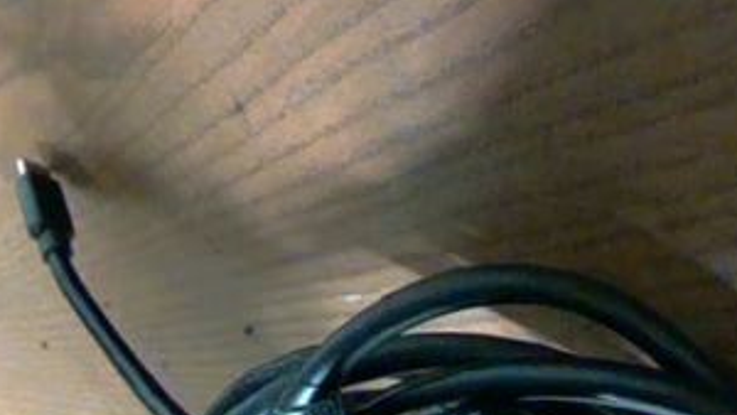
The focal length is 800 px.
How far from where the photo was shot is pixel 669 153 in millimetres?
80

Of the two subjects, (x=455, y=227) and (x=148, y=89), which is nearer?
(x=455, y=227)

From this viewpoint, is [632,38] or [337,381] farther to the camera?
[337,381]

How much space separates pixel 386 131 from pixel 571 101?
30 mm

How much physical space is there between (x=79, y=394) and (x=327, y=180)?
8.25 inches

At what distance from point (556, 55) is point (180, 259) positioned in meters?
0.11

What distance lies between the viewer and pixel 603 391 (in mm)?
91

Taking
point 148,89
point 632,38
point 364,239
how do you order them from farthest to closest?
point 148,89
point 364,239
point 632,38

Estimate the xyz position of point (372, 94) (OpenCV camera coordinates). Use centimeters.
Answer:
(0.1, -1.5, 10.6)

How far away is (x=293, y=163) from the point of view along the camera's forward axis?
0.13m

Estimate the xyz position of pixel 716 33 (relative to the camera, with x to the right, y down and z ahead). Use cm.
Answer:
(3.1, -1.6, 7.1)

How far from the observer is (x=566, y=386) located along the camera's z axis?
0.09 meters

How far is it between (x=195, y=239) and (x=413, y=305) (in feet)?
0.23

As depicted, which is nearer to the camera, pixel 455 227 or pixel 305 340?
pixel 455 227

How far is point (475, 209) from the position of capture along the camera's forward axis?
0.340 ft

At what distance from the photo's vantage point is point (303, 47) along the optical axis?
0.11 metres

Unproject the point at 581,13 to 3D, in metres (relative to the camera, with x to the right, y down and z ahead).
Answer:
(0.021, -0.020, 0.079)

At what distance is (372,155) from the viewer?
113 millimetres

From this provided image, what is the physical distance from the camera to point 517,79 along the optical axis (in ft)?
0.29

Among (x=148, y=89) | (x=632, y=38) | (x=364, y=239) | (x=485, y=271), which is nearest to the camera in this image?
(x=632, y=38)

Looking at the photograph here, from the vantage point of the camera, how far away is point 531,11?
8.3 cm

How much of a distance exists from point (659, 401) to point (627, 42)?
0.130 ft
